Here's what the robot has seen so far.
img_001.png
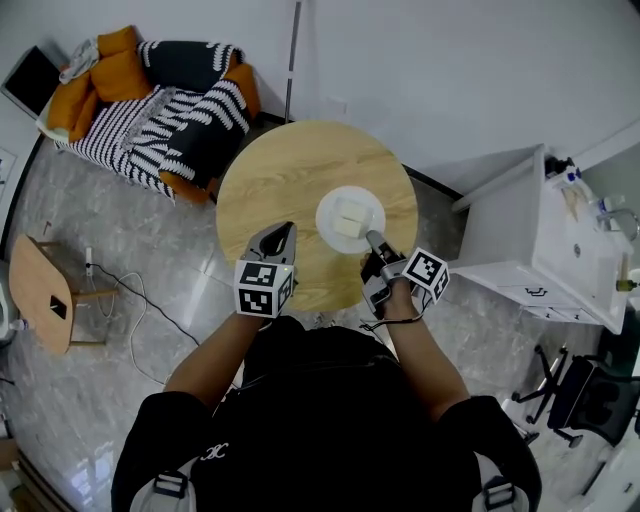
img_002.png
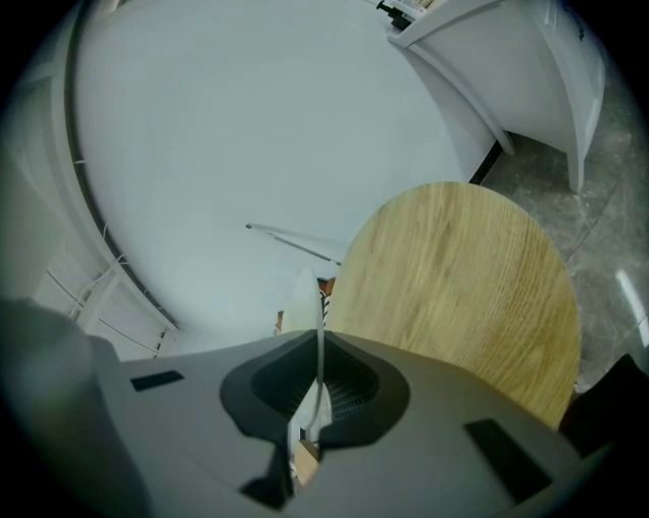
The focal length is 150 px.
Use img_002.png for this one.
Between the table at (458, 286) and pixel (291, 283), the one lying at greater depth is pixel (291, 283).
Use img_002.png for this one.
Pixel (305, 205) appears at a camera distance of 72.8 centimetres.
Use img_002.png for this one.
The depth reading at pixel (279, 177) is 62.4 centimetres.
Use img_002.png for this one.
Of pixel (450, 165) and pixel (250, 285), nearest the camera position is pixel (450, 165).
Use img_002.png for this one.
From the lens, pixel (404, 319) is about 22.4 centimetres away.
